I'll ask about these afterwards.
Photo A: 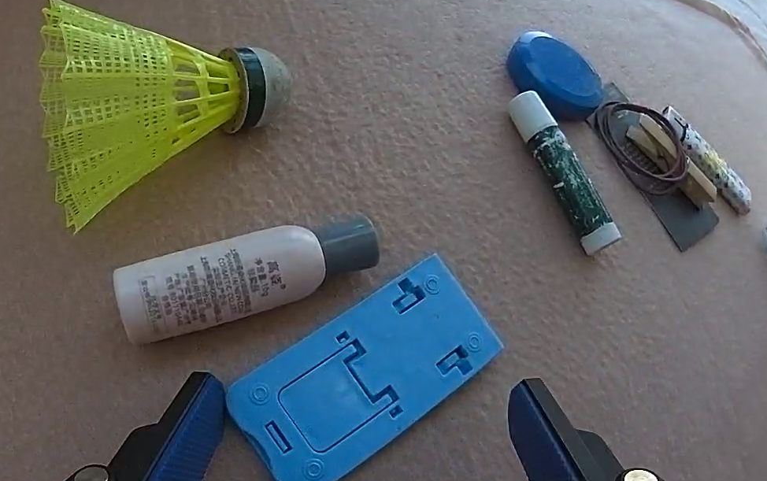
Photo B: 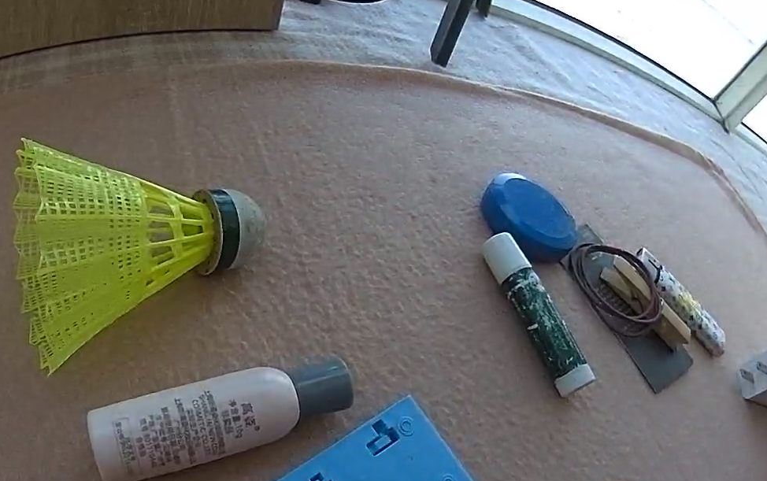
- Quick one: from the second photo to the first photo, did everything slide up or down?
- up
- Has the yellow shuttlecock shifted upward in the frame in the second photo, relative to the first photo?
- no
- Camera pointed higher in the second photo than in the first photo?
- yes
